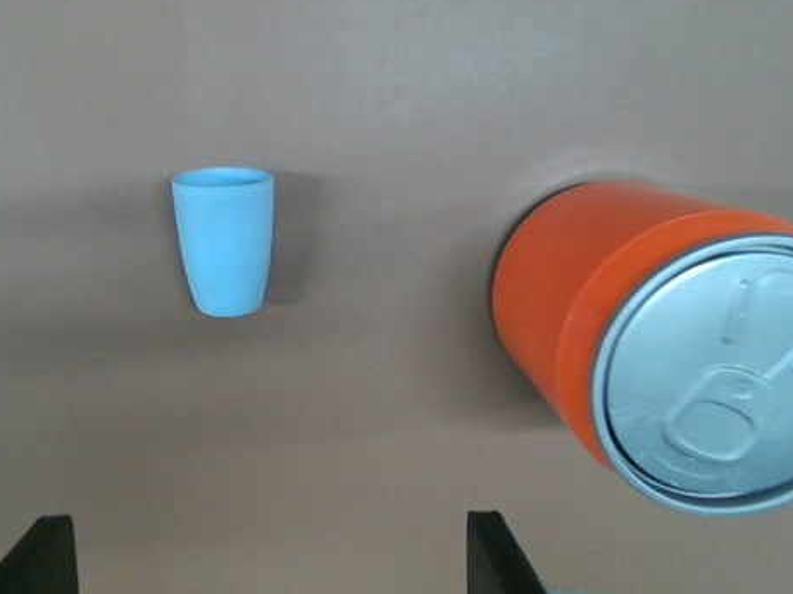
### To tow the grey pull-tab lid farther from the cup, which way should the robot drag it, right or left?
right

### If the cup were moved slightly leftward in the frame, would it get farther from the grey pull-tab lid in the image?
yes

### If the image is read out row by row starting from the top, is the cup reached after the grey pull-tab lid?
no

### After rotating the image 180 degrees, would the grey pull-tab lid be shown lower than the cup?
no

